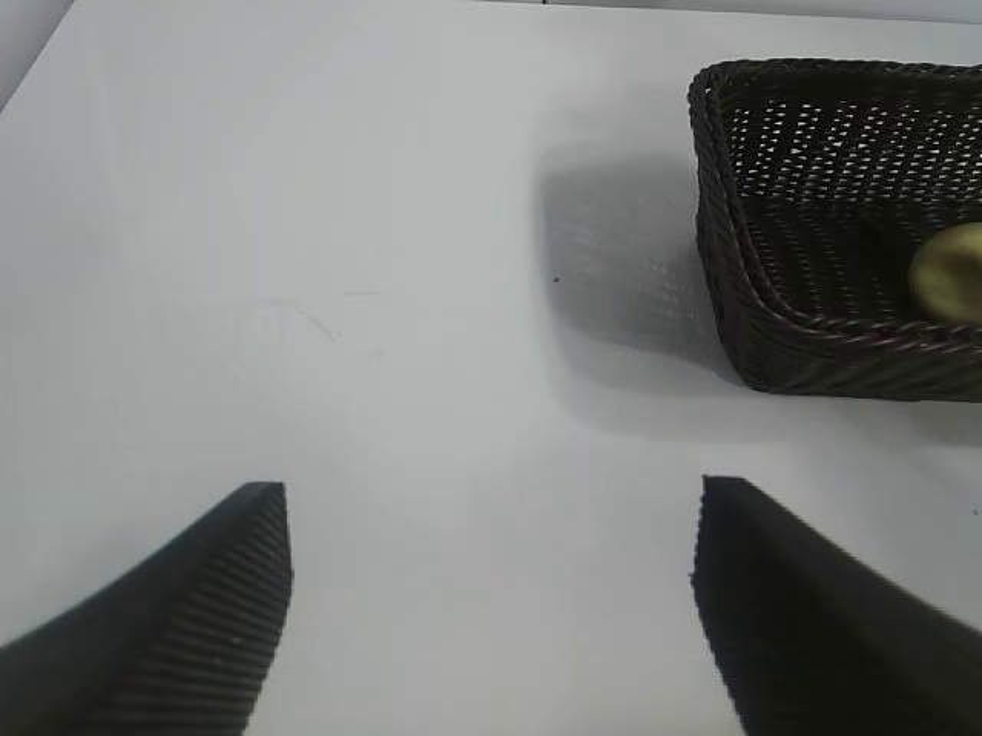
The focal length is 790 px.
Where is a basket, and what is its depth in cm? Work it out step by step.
Pixel: (837, 164)
Edges: (835, 62), (835, 394)
Size in the image = 394 − 62 = 332 px
Real size ≈ 18.5 cm
Distance from the camera = focal length × real size ÷ size in the image = 790 × 18.5 ÷ 332 = 44.0 cm
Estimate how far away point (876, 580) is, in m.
0.09
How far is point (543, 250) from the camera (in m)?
0.49
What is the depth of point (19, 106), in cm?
54.0
